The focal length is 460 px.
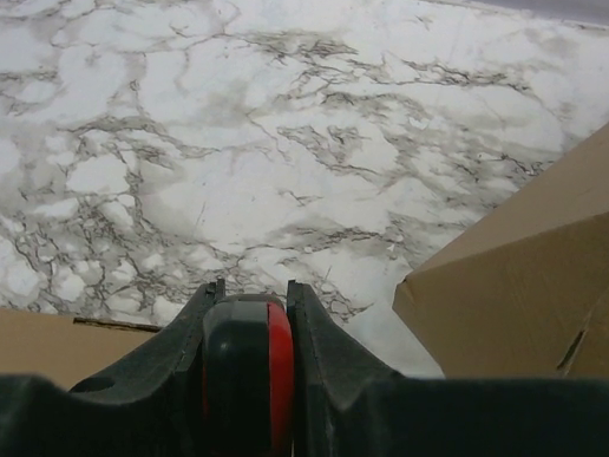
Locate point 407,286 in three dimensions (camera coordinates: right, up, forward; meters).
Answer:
(0.058, -0.032, 0.263)

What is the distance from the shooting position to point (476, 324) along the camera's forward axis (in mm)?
188

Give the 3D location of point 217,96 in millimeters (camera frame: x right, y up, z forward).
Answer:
(-77, 116, 406)

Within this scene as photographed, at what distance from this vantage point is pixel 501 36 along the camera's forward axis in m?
0.400

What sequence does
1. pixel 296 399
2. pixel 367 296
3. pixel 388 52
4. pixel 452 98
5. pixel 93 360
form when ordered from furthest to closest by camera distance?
pixel 388 52 → pixel 452 98 → pixel 367 296 → pixel 93 360 → pixel 296 399

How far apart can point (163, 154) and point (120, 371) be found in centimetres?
33.3

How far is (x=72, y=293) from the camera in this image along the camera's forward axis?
0.347 metres

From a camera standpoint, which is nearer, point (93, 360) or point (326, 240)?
point (93, 360)

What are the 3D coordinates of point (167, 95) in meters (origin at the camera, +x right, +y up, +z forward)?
(-0.124, 0.120, 0.412)

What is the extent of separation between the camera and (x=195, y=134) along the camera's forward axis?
0.392m

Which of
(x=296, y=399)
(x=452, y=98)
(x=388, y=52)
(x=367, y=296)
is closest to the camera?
(x=296, y=399)

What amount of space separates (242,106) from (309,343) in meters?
0.335

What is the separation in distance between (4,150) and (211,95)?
198mm

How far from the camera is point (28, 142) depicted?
0.408 m

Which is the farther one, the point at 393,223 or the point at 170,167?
the point at 170,167

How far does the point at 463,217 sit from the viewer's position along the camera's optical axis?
1.117 ft

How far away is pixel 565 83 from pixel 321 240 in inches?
9.17

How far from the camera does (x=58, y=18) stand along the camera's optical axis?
467mm

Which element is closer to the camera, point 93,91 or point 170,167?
point 170,167

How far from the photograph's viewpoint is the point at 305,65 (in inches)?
16.09

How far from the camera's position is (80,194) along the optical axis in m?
0.380

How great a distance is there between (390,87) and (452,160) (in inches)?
3.27

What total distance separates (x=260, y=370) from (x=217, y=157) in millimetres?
307
